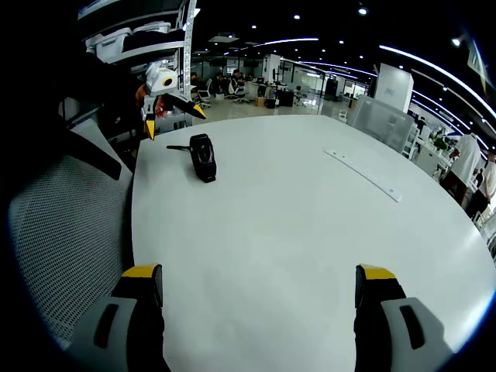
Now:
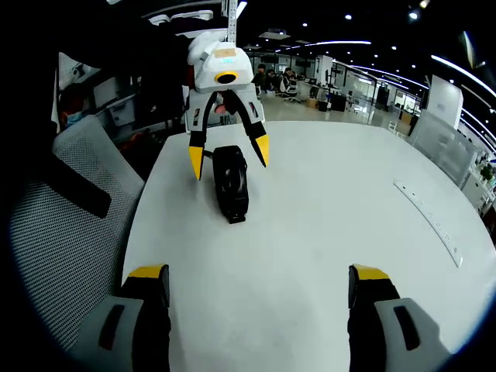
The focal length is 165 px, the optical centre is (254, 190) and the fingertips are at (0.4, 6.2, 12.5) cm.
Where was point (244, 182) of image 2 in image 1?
[212, 155]
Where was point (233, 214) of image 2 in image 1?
[207, 176]
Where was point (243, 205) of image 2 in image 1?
[213, 170]
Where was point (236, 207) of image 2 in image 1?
[209, 171]
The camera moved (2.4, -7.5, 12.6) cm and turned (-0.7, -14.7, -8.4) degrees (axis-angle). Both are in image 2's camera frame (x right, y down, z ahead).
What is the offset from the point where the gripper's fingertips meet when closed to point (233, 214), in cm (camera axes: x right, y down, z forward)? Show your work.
In image 1: (207, 176)
Lens distortion: small
Corrected for the turn = (207, 176) rotated by (0.7, 14.7, 8.4) degrees = (253, 171)
Disparity in y = 171 − 214 = -43 px
Pixels from centre = 171 − 190 = -19 px
Depth = (focal length × move down − pixels from centre × move ahead) / disparity = (165 × (-7.5) − (-19) × 12.6) / (-43) = (-1237.5 − (-239.4)) / (-43) = -998.1 / (-43) = 23.2 cm
Right of the camera = (x − centre x) × depth / focal length = (233 − 254) × 23.2 / 165 = -3.0 cm
Down from the camera = (y − centre y) × depth / focal length = (214 − 190) × 23.2 / 165 = 3.4 cm
Offset = (right, down, depth) − fingertips = (-3.0, 3.4, 23.2) − (0.4, 6.2, 12.5) = (-3.4, -2.8, 10.7) cm
Between the fingers? no
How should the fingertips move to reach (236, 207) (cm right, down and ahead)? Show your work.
In image 1: (209, 171)
Lens distortion: small
Corrected for the turn = (209, 171) rotated by (0.7, 14.7, 8.4) degrees = (255, 166)
Disparity in y = 166 − 207 = -41 px
Pixels from centre = 166 − 190 = -24 px
Depth = (focal length × move down − pixels from centre × move ahead) / disparity = (165 × (-7.5) − (-24) × 12.6) / (-41) = (-1237.5 − (-302.4)) / (-41) = -935.1 / (-41) = 22.8 cm
Right of the camera = (x − centre x) × depth / focal length = (236 − 254) × 22.8 / 165 = -2.5 cm
Down from the camera = (y − centre y) × depth / focal length = (207 − 190) × 22.8 / 165 = 2.3 cm
Offset = (right, down, depth) − fingertips = (-2.5, 2.3, 22.8) − (0.4, 6.2, 12.5) = (-2.9, -3.9, 10.3) cm
Between the fingers? no
